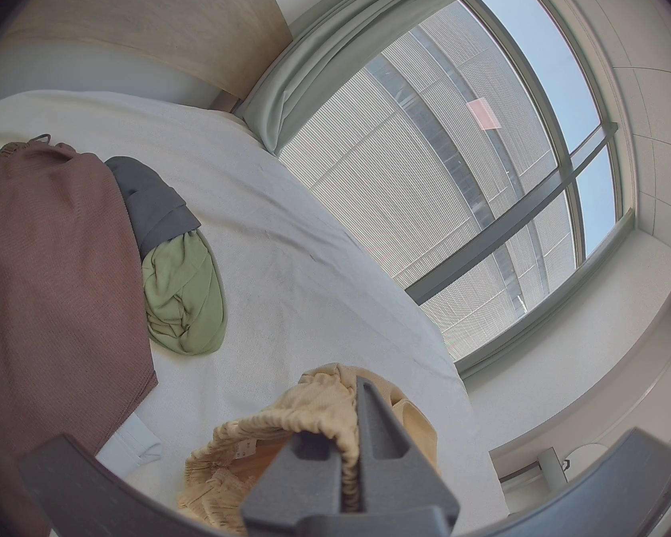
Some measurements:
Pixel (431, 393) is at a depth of 0.575 metres.
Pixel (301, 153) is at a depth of 1.038 metres.
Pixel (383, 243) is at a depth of 1.331 metres.
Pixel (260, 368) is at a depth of 0.234 metres.
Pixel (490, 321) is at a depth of 1.575 metres.
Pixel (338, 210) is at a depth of 1.212 metres.
